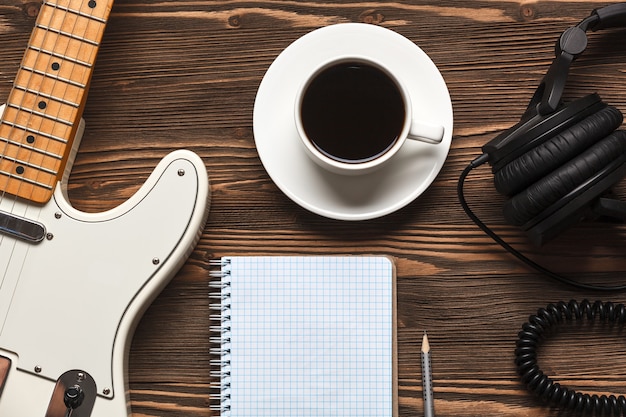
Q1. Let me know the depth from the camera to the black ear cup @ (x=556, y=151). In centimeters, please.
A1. Its depth is about 79.5 centimeters.

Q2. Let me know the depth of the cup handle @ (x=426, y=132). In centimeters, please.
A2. Its depth is about 81.4 centimeters.

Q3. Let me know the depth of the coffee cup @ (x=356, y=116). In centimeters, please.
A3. Its depth is about 82.5 centimeters.

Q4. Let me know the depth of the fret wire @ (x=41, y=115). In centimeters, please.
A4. Its depth is about 84.0 centimeters.

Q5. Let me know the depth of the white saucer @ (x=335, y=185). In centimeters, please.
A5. Its depth is about 84.2 centimeters.

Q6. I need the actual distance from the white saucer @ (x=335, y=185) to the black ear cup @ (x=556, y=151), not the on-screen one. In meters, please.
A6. That's roughly 0.169 meters.

